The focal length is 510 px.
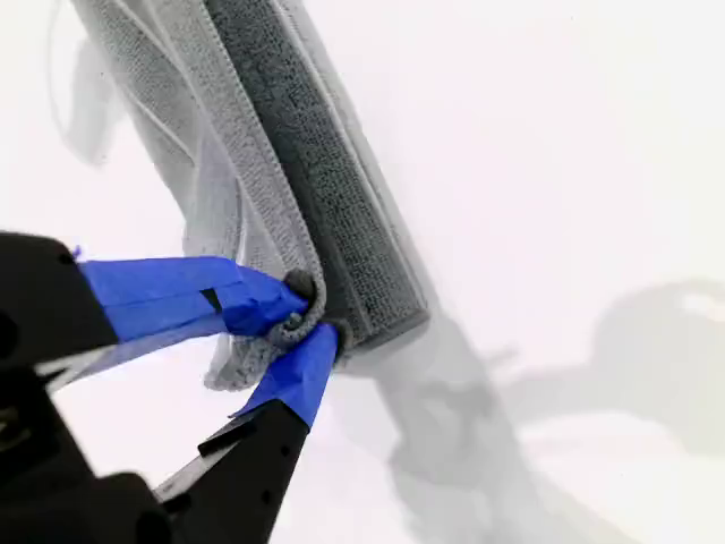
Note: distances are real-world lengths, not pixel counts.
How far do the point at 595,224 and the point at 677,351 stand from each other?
4.9cm

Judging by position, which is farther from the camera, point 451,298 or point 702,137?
point 451,298

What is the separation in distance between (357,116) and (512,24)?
0.07 m

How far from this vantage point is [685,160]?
0.516 feet

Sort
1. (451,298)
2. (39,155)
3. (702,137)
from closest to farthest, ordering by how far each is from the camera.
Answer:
(702,137) < (451,298) < (39,155)

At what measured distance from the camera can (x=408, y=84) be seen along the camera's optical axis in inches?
7.81

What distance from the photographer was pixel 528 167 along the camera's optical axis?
7.18 inches

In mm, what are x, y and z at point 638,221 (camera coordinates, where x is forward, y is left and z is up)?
(168, -89, 16)

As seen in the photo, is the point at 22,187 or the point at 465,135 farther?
the point at 22,187

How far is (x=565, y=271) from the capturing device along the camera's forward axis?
0.18 m

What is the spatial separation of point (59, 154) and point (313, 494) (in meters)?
0.24

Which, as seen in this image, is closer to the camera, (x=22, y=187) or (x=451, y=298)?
(x=451, y=298)

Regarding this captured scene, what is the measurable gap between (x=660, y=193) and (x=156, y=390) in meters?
0.27

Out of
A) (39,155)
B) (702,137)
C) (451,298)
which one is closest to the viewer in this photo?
(702,137)

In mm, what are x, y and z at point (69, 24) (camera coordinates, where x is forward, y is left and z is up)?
(282, 164, 136)

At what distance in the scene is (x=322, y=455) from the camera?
0.25 m

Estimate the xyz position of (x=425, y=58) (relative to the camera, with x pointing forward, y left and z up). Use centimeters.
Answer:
(19.3, -2.2, 8.0)

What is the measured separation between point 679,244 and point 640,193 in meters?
0.02

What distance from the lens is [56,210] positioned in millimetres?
320

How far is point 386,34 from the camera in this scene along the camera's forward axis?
0.20 meters

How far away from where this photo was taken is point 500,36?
177mm

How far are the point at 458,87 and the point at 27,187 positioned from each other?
0.29 m

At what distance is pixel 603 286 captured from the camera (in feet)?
0.58
